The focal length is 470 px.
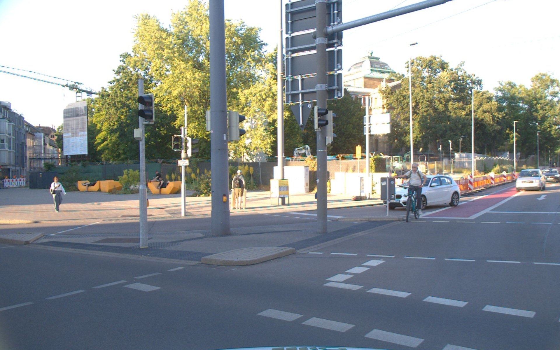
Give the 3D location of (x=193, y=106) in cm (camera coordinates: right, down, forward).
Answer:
(-1092, -755, 5673)

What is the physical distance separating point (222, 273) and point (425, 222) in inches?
347

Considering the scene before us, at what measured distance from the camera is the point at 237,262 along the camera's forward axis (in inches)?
312

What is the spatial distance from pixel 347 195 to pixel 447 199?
9.90m

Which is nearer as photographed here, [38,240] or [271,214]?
[38,240]

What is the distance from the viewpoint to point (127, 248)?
10399 millimetres

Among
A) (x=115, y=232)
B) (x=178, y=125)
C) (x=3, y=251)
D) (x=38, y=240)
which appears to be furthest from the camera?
(x=178, y=125)

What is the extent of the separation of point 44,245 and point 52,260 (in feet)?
8.59

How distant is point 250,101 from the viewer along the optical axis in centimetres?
5502

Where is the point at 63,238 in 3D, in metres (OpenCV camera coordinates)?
(-6.09, 1.73, 12.99)

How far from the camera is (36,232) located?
14878 millimetres

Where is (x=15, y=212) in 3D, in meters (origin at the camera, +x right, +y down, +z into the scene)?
(-13.38, 1.92, 23.46)

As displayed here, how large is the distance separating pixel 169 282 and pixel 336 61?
308 inches

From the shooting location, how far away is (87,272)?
7.75 m

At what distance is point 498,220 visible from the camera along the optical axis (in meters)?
14.3

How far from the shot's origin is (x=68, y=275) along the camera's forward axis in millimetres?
7528

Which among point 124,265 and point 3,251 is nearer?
point 124,265

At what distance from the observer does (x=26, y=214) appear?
22196 mm

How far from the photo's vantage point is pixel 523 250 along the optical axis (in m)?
9.04

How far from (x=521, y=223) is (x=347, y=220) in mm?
5144

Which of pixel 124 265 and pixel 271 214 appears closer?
pixel 124 265

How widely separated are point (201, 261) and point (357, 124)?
221 feet

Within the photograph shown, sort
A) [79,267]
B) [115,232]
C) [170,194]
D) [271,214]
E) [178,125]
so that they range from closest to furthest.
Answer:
[79,267]
[115,232]
[271,214]
[170,194]
[178,125]
